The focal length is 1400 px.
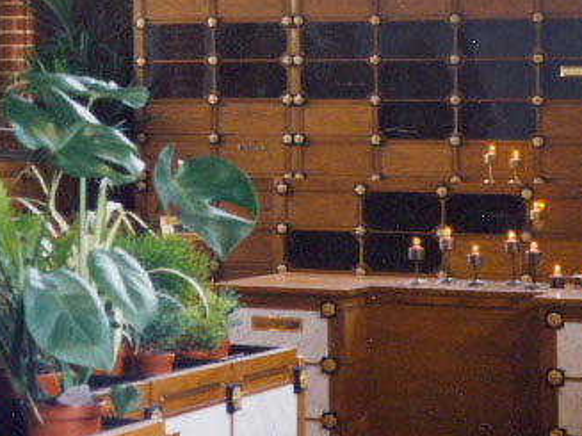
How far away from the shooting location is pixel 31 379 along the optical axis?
2939 mm

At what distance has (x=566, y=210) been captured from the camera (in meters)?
7.27

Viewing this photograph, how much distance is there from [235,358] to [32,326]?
1.36m

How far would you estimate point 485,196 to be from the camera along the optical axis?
7418mm

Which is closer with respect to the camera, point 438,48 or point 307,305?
point 307,305

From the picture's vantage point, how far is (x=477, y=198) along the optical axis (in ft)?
24.3

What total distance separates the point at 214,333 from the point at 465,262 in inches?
143

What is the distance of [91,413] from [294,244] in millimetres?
4861

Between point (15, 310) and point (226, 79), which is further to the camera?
point (226, 79)

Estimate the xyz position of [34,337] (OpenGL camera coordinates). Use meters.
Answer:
(-0.50, -0.23, -2.72)

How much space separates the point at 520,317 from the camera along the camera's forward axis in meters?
5.37

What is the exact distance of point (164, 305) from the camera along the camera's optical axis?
3.83 m

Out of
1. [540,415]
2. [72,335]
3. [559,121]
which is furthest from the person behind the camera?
[559,121]

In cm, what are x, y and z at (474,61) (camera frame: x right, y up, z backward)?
(97, 83, -744)

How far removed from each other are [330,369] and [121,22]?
3.71m

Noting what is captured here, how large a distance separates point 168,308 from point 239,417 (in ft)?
1.27

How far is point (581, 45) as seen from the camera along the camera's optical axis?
7.22 metres

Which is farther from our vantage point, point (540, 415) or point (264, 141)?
point (264, 141)

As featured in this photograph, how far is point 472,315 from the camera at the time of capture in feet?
17.8

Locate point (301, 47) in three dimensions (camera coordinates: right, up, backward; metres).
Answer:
(0.06, 0.94, -7.75)

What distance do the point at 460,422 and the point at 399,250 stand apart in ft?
7.22

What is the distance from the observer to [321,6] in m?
7.71

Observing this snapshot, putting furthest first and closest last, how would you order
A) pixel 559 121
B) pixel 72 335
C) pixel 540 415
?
pixel 559 121 → pixel 540 415 → pixel 72 335
